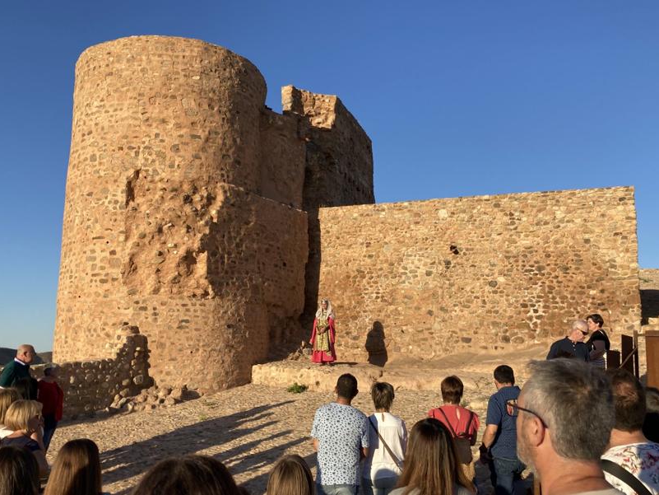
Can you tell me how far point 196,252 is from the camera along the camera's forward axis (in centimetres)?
1219

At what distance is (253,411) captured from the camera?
10.3m

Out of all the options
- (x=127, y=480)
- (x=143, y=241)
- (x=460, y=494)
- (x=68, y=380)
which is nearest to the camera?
(x=460, y=494)

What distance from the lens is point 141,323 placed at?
1178 centimetres

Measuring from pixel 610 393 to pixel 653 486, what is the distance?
809 millimetres

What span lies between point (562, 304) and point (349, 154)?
30.6 ft

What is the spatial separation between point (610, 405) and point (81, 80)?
13.7 meters

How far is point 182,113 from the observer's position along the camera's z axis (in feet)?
41.3

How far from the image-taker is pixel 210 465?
1699 mm

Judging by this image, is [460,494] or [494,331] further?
[494,331]

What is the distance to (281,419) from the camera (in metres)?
9.55

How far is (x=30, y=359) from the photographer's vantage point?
6930 millimetres

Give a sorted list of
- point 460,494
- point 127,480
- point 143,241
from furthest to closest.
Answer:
point 143,241 > point 127,480 > point 460,494

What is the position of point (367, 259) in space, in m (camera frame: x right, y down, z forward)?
(1.00, 0.30, 15.18)

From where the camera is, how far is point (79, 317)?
12.2m

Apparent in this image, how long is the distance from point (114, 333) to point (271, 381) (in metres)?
3.39

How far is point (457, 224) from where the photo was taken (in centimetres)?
1438

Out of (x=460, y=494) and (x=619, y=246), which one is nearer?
(x=460, y=494)

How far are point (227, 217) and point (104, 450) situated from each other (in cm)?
584

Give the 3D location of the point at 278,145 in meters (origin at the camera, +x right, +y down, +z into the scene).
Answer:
(-1.35, -2.69, 15.24)

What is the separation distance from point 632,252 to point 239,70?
983 centimetres

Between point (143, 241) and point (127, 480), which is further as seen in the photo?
point (143, 241)

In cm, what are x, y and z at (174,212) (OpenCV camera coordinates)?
(-328, -73, 1220)
